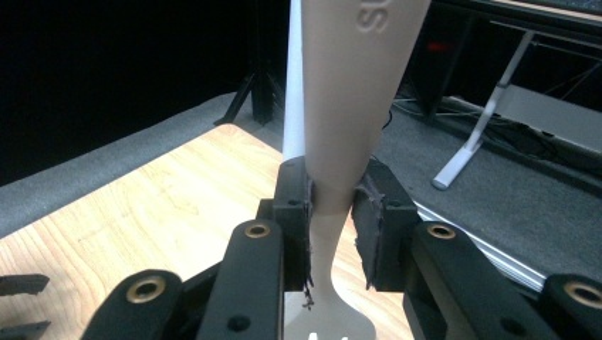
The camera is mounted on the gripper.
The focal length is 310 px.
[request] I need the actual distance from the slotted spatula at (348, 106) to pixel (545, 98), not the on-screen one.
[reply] approx 5.1 ft
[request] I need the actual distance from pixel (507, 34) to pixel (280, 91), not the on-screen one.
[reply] approx 3.7 ft
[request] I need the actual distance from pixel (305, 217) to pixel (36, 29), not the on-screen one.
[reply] approx 3.7 ft
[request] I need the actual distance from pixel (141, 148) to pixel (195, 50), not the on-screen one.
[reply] approx 1.9 ft
